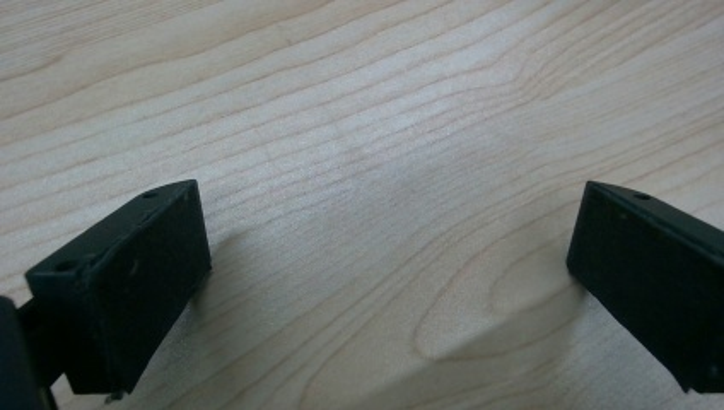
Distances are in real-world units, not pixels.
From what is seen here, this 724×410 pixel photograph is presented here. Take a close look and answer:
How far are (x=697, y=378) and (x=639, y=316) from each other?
1.2 cm

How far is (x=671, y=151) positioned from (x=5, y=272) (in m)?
0.190

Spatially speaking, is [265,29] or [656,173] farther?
[265,29]

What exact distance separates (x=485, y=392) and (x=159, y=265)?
0.077 metres

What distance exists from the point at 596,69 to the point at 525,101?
0.029m

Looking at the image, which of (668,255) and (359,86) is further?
(359,86)

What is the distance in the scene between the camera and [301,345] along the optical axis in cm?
9.0

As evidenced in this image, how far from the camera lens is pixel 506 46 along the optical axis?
4.90 inches

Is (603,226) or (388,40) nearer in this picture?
(603,226)

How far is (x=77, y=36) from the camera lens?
126 mm

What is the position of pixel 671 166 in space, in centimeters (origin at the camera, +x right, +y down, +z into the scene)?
(9.2, -1.1, 10.9)

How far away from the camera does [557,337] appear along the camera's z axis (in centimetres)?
9.1

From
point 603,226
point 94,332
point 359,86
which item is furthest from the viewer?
point 359,86

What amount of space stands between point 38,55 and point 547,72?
0.169 m

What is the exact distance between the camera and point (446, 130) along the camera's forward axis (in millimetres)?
113

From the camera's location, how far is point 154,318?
0.067 m

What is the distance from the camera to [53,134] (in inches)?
4.42

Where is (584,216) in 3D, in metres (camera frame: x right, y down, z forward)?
(0.049, 0.002, 0.081)

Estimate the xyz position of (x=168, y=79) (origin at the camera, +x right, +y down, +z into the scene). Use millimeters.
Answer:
(-63, -41, 120)

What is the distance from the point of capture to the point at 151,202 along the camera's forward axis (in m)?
0.072

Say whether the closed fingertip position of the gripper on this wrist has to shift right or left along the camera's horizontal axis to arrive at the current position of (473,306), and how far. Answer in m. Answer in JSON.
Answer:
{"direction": "right", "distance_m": 0.018}

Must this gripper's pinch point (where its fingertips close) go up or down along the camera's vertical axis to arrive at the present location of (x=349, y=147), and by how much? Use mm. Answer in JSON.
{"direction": "up", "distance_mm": 19}

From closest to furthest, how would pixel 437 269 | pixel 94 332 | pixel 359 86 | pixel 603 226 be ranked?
pixel 94 332
pixel 603 226
pixel 437 269
pixel 359 86

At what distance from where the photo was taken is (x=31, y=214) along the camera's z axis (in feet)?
0.337

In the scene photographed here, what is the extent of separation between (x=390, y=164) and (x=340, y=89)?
31 mm

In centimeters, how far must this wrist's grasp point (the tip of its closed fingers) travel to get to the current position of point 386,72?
4.6

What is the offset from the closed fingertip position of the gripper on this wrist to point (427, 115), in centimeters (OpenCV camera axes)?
(1.0, -3.0, 0.3)
